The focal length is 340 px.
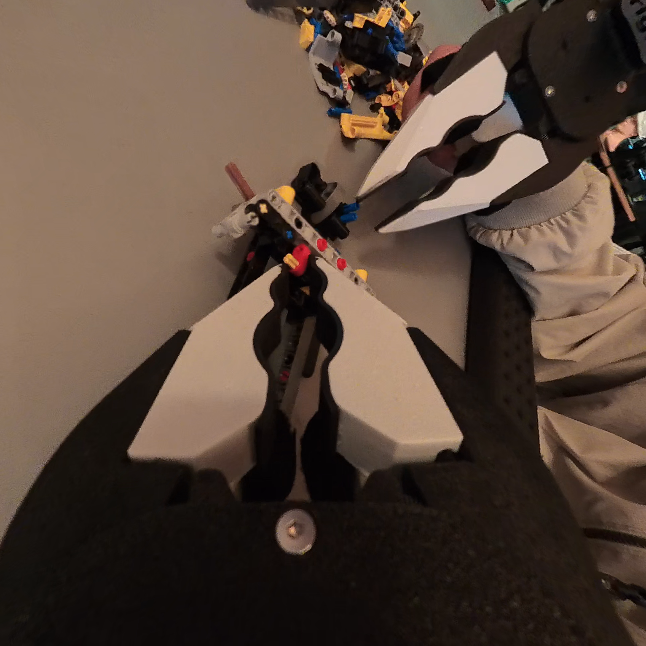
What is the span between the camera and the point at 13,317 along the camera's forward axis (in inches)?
3.99

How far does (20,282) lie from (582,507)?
0.433 meters

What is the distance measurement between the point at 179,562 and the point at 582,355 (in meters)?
0.441

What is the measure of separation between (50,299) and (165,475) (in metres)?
0.087

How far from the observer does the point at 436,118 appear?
17.6cm

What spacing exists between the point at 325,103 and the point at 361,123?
0.032 meters

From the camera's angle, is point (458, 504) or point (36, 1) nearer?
point (458, 504)

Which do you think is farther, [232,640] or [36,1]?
[36,1]

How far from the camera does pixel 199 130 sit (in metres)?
0.163

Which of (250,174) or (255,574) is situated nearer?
(255,574)

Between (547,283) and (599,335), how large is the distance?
9.9cm

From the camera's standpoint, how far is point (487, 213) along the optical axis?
230mm

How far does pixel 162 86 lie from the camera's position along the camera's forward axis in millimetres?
153

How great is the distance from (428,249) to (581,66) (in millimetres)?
149

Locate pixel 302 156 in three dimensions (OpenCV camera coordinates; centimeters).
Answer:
(-1.4, -11.0, 21.3)

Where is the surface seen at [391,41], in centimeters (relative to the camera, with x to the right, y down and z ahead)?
(5.8, -24.4, 27.7)

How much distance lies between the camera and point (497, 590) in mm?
49

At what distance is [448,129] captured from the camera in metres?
0.179

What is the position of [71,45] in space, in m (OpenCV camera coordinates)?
(-0.106, -0.117, 0.127)

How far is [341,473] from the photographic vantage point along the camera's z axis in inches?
7.05

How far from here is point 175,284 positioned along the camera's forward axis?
14.0cm
